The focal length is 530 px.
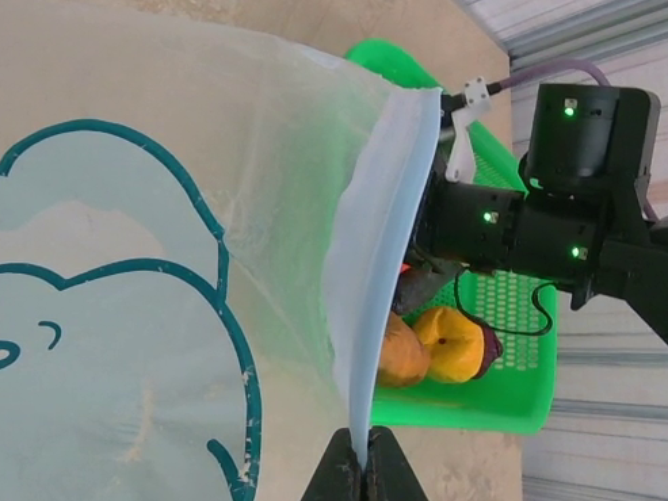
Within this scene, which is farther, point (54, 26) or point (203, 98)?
point (203, 98)

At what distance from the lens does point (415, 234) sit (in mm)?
356

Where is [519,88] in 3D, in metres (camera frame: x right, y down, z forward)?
(0.302, -0.262, 0.854)

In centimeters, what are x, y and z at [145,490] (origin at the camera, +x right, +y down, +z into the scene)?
(-10.5, 13.4, 29.2)

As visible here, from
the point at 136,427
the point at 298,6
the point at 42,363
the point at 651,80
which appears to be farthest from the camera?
the point at 651,80

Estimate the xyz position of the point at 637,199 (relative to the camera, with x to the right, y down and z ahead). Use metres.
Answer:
(0.173, -0.029, 0.293)

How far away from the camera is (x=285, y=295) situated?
1.163ft

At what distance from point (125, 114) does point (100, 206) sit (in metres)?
0.060

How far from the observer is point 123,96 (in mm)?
325

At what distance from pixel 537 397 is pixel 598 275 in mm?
259

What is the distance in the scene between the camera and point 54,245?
0.923 ft

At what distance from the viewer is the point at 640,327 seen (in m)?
0.693

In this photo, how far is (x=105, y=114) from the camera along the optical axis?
31.5 cm

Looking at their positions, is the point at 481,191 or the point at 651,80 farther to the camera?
the point at 651,80

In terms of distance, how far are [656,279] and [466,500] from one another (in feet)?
1.309

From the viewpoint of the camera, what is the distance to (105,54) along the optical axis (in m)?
0.322

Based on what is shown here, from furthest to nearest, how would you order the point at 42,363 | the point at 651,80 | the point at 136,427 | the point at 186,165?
the point at 651,80 → the point at 186,165 → the point at 136,427 → the point at 42,363

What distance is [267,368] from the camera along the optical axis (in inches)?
14.05

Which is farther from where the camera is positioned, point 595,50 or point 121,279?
point 595,50

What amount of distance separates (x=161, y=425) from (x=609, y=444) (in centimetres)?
64.0

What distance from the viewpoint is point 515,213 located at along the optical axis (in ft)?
1.107

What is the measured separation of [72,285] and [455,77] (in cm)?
53.5

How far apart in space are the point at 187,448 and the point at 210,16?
0.295m
